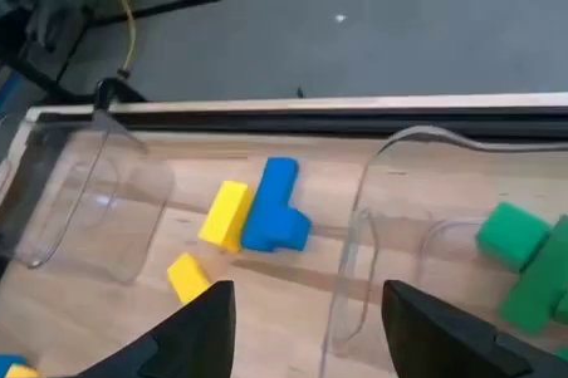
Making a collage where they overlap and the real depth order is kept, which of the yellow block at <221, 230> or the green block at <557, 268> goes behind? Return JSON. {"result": "the yellow block"}
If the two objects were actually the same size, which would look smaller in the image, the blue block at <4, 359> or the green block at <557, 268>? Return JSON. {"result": "the blue block"}
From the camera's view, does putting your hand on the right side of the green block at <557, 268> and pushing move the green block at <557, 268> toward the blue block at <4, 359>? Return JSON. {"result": "yes"}
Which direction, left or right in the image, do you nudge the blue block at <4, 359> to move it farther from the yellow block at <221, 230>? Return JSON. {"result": "left"}
